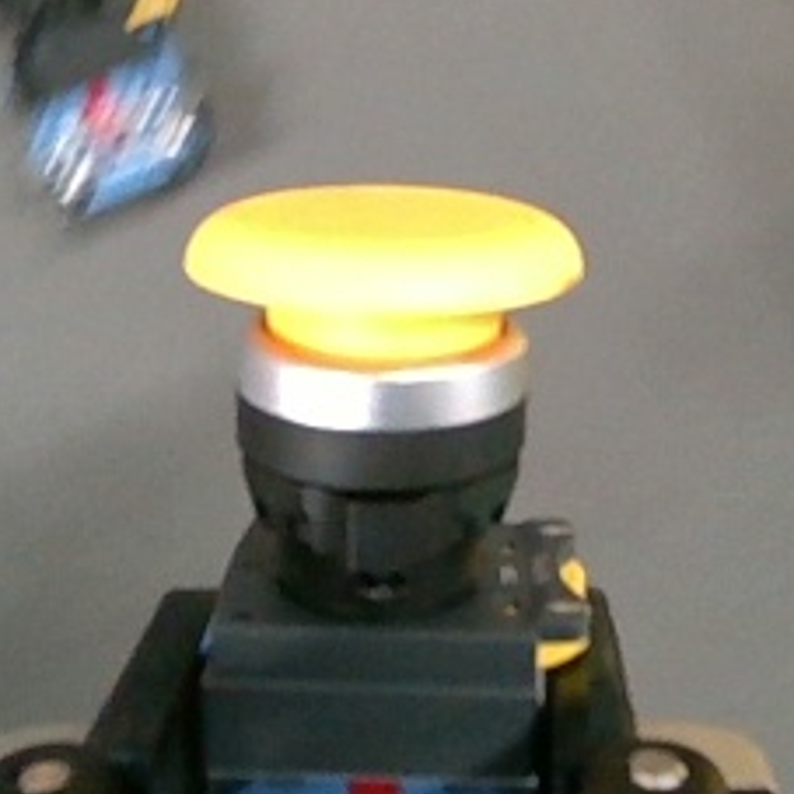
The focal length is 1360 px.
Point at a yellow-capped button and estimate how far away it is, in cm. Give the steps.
Position in the image: (369, 274)
Edges: (190, 276), (582, 276)
Apparent size = 582 - 190 = 392 px
True size ≈ 3.9 cm
Depth = focal length × true size / apparent size = 1360 × 3.9 / 392 = 13.5 cm
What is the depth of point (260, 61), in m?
0.32
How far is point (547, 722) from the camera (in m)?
0.13
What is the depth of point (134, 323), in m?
0.33
